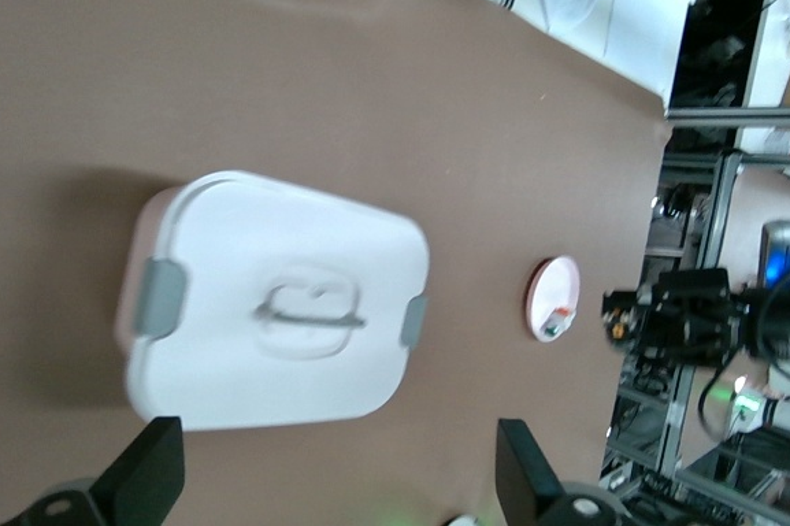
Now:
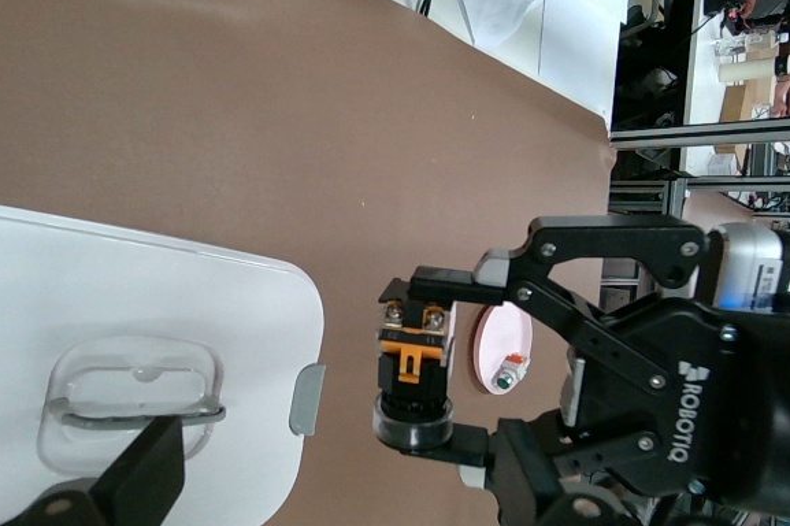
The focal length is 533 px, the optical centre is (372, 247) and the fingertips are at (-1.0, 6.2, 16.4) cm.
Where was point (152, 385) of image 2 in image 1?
[318, 301]
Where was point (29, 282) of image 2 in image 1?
[255, 225]
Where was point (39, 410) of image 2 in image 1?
[256, 310]
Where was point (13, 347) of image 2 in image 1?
[245, 267]
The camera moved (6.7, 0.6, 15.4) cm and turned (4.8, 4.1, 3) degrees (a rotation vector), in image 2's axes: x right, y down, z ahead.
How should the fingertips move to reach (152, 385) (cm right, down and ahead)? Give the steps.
In image 1: (318, 301)
Lens distortion: small
Corrected for the turn = (318, 301) rotated by (-4.8, -4.1, -3) degrees = (282, 351)
Parallax in x = 282 − 152 = 130 px
Pixels from centre = 282 − 372 = -90 px
Depth = (focal length × move right − pixels from centre × move ahead) ÷ parallax = (533 × 6.7 − (-90) × 15.4) ÷ 130 = (3571.1 − (-1386)) ÷ 130 = 4957.1 ÷ 130 = 38.1 cm
Right of the camera ≈ -15.9 cm
Down from the camera ≈ 10.0 cm
Offset = (right, down, depth) − fingertips = (-15.9, 10.0, 38.1) − (-1.0, 6.2, 16.4) = (-14.9, 3.8, 21.7) cm
If I closed now, would that point be between the fingertips? no
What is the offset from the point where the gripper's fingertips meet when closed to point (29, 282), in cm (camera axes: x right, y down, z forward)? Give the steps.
In image 1: (255, 225)
Lens distortion: small
Corrected for the turn = (255, 225) rotated by (-4.8, -4.1, -3) degrees = (214, 277)
Parallax in x = 214 − 29 = 185 px
Pixels from centre = 214 − 372 = -158 px
Depth = (focal length × move right − pixels from centre × move ahead) ÷ parallax = (533 × 6.7 − (-158) × 15.4) ÷ 185 = (3571.1 − (-2433.2)) ÷ 185 = 6004.3 ÷ 185 = 32.5 cm
Right of the camera ≈ -21.2 cm
Down from the camera ≈ 2.2 cm
Offset = (right, down, depth) − fingertips = (-21.2, 2.2, 32.5) − (-1.0, 6.2, 16.4) = (-20.2, -4.0, 16.1) cm
If I closed now, would that point be between the fingertips? no
